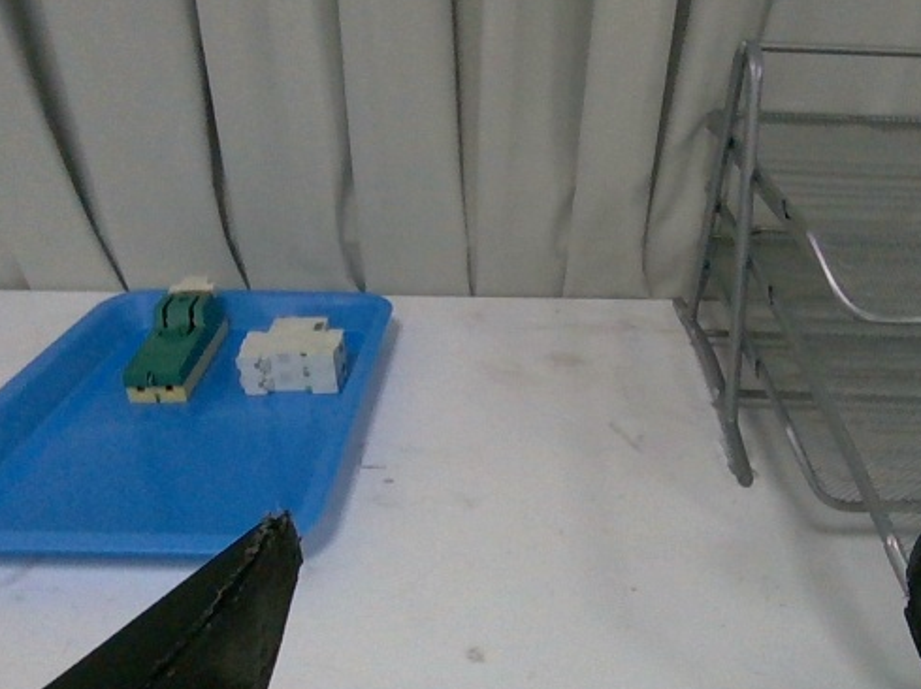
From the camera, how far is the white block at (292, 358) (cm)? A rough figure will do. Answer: about 58 cm
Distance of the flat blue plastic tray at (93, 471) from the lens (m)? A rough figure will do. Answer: about 0.51 m
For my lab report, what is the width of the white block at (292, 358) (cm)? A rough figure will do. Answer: about 8 cm
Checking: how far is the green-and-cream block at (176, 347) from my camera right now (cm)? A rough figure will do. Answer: about 60 cm
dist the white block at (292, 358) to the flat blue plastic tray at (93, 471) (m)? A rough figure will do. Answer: about 0.16 m
